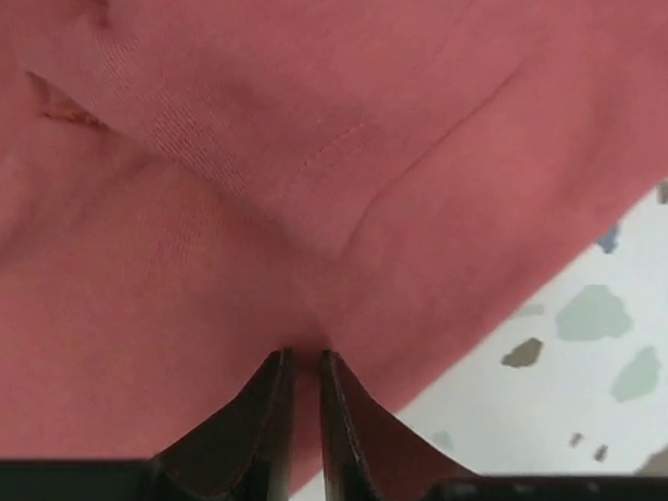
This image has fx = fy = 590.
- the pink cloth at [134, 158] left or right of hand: Left
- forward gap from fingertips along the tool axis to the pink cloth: 3 centimetres
